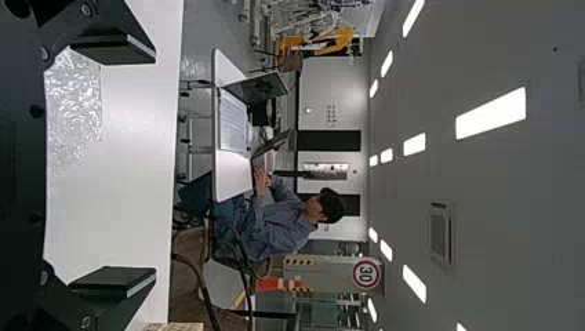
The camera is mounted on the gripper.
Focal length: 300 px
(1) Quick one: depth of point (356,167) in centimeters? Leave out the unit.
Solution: 781
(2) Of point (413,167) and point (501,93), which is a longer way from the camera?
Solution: point (413,167)
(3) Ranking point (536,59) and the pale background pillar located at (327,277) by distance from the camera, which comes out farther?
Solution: pale background pillar located at (327,277)
